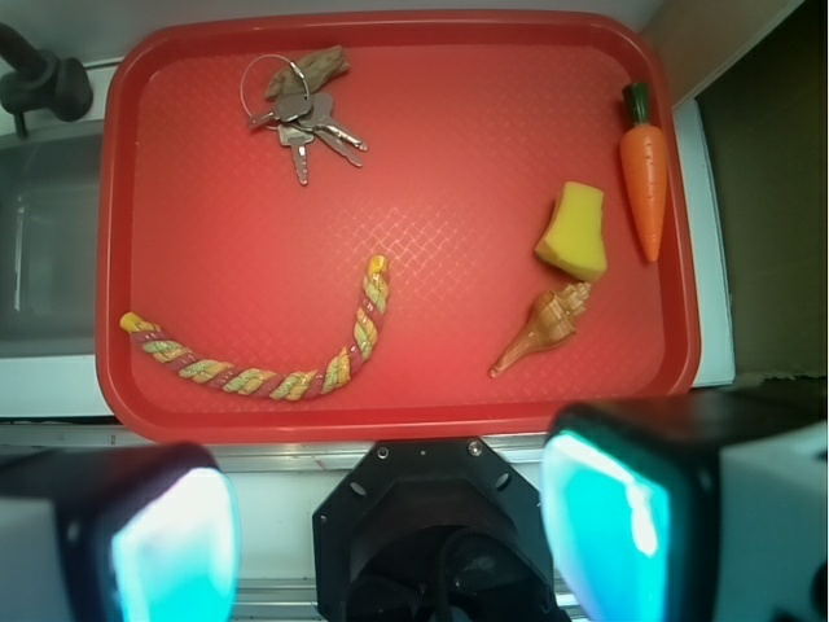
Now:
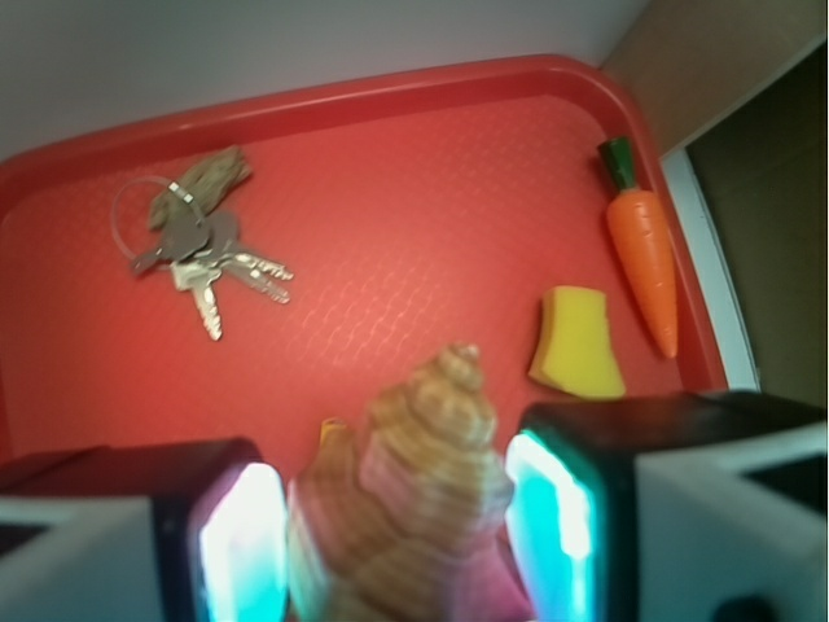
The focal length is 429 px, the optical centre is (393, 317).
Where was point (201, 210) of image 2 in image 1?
[308, 88]
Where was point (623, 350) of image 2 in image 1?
[616, 252]
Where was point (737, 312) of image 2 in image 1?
[720, 246]
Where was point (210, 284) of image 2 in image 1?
[304, 144]
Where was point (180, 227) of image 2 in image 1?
[290, 98]
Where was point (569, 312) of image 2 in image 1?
[573, 202]
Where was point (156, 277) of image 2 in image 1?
[264, 134]
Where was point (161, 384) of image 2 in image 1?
[256, 211]
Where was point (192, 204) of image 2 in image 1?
[303, 80]
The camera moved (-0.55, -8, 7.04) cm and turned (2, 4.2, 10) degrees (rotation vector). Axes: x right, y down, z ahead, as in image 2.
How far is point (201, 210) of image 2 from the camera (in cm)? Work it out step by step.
Same point in image 1: (308, 88)
Lens distortion: small
Corrected for the turn = (308, 88) rotated by (-2, -4.2, -10) degrees = (239, 123)
Disparity in y = 123 − 210 = -87 px
Pixels from centre = 123 − 317 = -194 px
Depth = (focal length × move down − pixels from centre × move ahead) ÷ disparity = (429 × (-8) − (-194) × 7.04) ÷ (-87) = (-3432 − (-1365.76)) ÷ (-87) = -2066.24 ÷ (-87) = 23.7 cm
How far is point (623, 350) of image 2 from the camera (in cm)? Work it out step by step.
Same point in image 1: (616, 252)
Lens distortion: small
Corrected for the turn = (616, 252) rotated by (-2, -4.2, -10) degrees = (564, 236)
Disparity in y = 236 − 350 = -114 px
Pixels from centre = 236 − 317 = -81 px
Depth = (focal length × move down − pixels from centre × move ahead) ÷ disparity = (429 × (-8) − (-81) × 7.04) ÷ (-114) = (-3432 − (-570.24)) ÷ (-114) = -2861.76 ÷ (-114) = 25.1 cm
